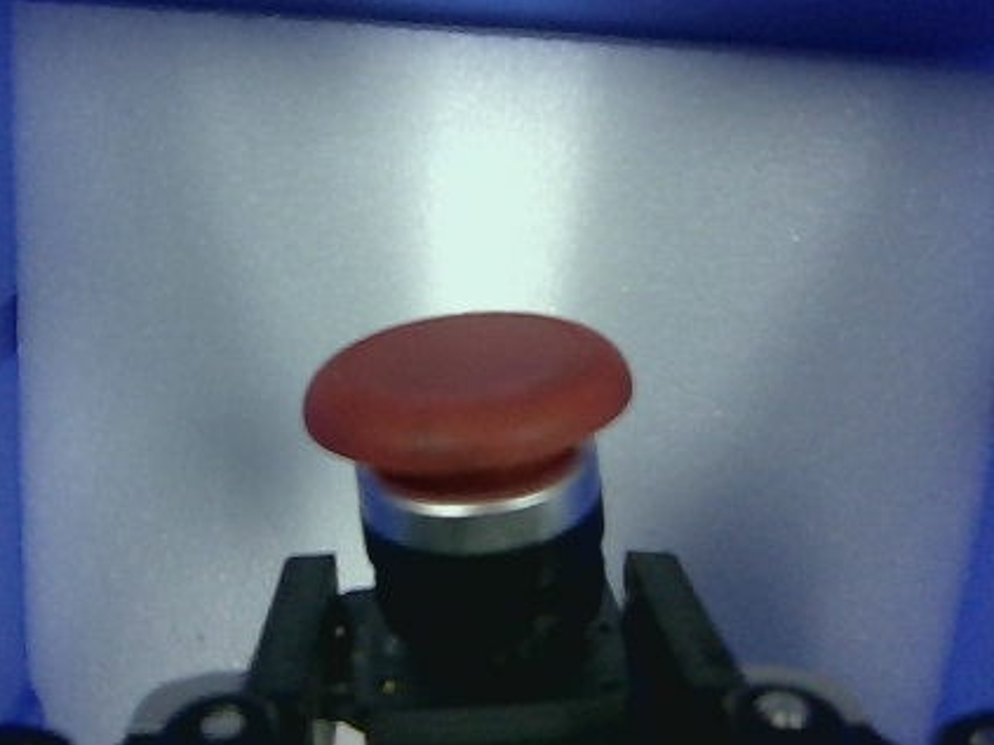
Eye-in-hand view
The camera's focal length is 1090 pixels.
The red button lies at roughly 132 mm from the camera.
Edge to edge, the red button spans 41 mm.
